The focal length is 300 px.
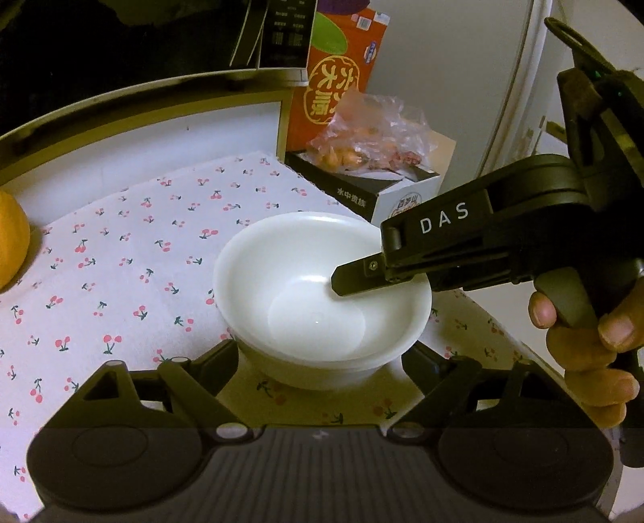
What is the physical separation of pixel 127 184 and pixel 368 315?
0.319 m

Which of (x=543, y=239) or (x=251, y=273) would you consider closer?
(x=543, y=239)

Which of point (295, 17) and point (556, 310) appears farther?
point (295, 17)

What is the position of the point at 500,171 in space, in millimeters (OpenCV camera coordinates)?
(59, -33, 81)

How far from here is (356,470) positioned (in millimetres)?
47

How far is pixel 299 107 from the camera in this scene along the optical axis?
531 mm

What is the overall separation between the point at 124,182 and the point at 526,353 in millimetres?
456

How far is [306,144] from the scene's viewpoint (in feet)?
1.972

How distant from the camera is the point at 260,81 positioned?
36.8 cm

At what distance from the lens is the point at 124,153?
27.5 centimetres

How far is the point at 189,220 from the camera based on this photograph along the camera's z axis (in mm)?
260

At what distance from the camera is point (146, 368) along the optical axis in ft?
0.504

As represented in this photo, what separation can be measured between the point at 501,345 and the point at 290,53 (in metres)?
0.384

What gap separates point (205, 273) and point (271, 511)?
0.653 ft

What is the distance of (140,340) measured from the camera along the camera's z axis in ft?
0.545

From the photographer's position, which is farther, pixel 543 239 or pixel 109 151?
pixel 109 151

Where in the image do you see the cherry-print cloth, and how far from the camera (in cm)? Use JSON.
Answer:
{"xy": [133, 258], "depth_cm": 21.5}

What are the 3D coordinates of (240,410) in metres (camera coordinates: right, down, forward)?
(-0.043, 0.075, 0.148)
